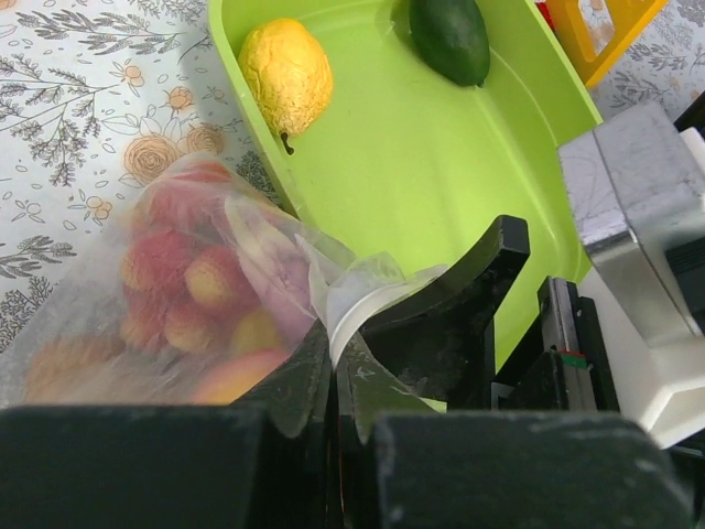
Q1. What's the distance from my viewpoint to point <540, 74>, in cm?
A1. The camera is 42.0 centimeters from point <540, 74>.

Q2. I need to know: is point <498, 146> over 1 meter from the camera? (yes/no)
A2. no

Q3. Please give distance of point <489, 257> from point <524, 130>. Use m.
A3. 0.343 meters

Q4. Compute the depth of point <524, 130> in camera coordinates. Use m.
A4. 0.452 meters.

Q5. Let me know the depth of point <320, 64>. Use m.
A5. Roughly 0.337 meters from the viewpoint.

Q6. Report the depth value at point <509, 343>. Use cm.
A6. Roughly 40.5 centimeters.

